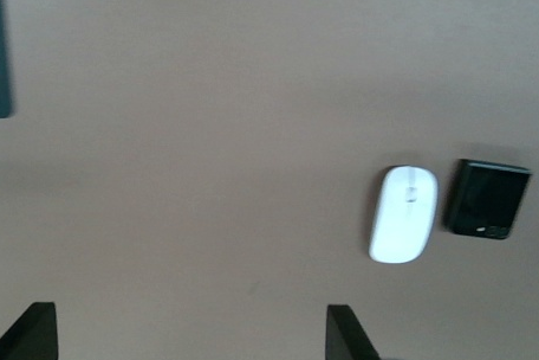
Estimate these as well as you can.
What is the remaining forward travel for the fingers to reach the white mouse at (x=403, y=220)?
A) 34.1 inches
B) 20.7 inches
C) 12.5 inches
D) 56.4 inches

C

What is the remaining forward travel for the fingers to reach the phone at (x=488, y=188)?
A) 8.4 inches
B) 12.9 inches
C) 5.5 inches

B

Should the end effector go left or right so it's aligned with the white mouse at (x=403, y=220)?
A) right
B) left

A

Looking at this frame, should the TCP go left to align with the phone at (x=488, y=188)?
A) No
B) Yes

A

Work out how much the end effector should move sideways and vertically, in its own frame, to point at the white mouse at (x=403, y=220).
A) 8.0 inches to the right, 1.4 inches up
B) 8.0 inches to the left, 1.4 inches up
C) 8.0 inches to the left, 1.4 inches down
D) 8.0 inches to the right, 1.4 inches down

D

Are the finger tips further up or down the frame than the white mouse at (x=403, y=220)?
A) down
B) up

A

